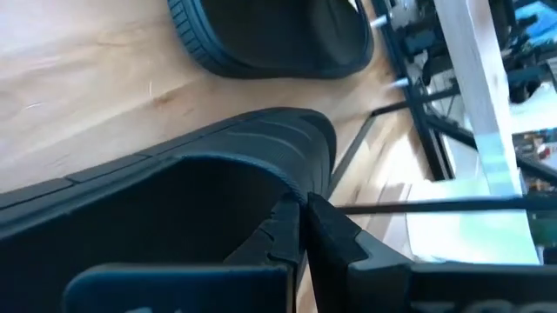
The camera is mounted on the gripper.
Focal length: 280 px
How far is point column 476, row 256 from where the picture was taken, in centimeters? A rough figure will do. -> Maybe 37 centimeters.
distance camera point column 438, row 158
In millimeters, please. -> About 526 millimeters from the camera.
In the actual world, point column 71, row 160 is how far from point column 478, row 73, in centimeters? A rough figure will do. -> About 20 centimeters apart.
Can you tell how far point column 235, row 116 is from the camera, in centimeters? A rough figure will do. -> Around 21 centimeters.
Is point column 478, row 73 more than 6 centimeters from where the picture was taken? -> yes
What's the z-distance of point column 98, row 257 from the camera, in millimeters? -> Around 130 millimeters.
